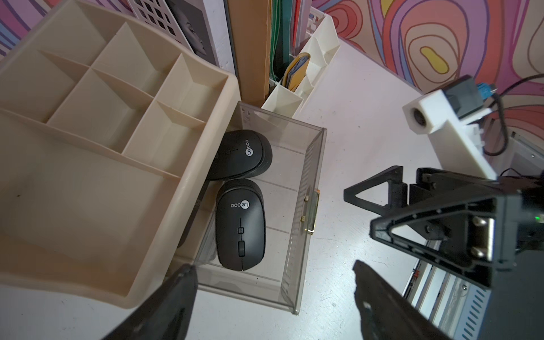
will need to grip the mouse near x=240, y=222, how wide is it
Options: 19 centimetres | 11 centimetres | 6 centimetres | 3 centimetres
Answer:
6 centimetres
